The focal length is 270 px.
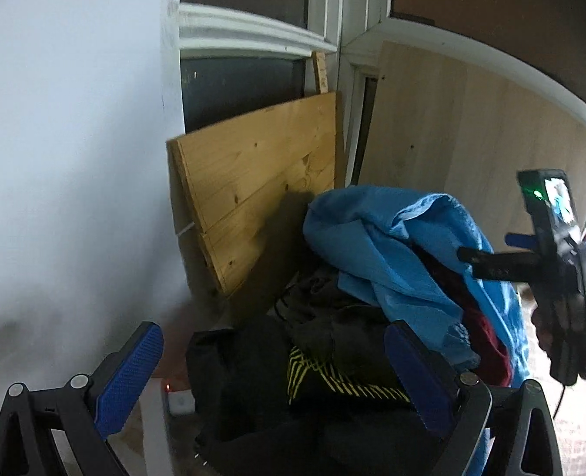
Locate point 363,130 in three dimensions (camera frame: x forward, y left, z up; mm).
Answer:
(503, -145, 217)

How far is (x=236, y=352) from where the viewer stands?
23.7 centimetres

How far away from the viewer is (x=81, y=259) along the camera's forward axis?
140mm

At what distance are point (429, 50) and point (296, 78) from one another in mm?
259

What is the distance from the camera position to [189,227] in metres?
0.23

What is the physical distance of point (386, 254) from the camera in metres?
0.28

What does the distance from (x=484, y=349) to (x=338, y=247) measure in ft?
0.68

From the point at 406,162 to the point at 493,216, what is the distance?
0.697ft

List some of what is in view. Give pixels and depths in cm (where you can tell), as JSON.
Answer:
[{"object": "pine board", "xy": [261, 184], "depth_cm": 29.6}, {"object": "white block", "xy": [159, 437], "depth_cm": 17.0}, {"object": "white wall", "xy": [39, 167]}, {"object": "blue garment", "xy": [391, 254], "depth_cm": 27.4}]

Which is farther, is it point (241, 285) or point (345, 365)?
point (241, 285)

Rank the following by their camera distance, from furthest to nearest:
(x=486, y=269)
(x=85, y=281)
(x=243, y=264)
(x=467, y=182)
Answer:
(x=467, y=182), (x=243, y=264), (x=486, y=269), (x=85, y=281)

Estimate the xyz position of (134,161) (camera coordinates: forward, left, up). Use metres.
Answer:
(0.160, 0.111, 0.055)

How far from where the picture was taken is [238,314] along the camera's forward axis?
30.8 centimetres

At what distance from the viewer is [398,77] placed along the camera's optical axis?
396 millimetres

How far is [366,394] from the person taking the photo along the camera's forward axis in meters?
0.18

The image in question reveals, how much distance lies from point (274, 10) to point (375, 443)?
0.52 meters

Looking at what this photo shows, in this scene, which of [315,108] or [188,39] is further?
[315,108]

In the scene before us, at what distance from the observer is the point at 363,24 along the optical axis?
386 mm
